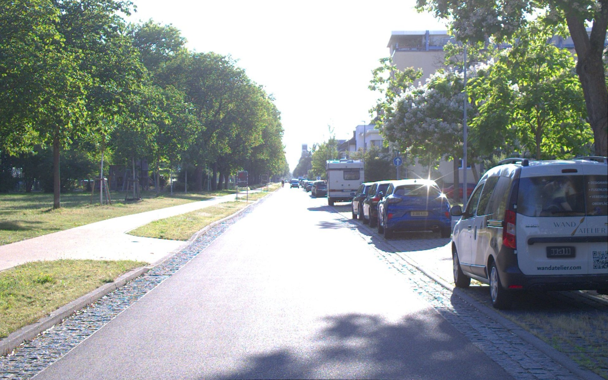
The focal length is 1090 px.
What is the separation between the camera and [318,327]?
11333 millimetres

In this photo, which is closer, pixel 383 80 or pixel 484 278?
pixel 484 278

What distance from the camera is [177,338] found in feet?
35.0

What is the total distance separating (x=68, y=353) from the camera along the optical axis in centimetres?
988

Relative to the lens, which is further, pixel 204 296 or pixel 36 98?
pixel 36 98

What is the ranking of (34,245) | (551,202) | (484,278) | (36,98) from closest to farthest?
(551,202)
(484,278)
(34,245)
(36,98)

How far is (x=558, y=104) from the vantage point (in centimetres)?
3656

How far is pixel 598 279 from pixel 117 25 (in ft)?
101

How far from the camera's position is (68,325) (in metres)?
11.8

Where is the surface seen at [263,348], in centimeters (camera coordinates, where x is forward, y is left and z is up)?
(980, 35, -146)

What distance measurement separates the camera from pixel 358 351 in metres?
9.70

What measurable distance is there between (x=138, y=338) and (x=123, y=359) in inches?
48.1

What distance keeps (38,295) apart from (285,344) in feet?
16.4

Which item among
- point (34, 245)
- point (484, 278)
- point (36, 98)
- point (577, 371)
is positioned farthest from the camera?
point (36, 98)

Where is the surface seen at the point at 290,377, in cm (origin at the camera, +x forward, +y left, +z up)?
(837, 9, -146)

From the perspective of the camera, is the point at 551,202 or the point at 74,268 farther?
the point at 74,268

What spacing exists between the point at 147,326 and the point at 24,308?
1.83 meters

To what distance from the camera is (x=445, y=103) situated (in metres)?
46.2

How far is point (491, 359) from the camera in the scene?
9.52 meters

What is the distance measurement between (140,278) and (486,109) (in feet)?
101

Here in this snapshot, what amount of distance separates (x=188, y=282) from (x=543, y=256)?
6.51 metres

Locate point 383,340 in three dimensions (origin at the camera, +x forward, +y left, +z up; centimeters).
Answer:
(1051, -79, -149)

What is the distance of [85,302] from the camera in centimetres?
1340
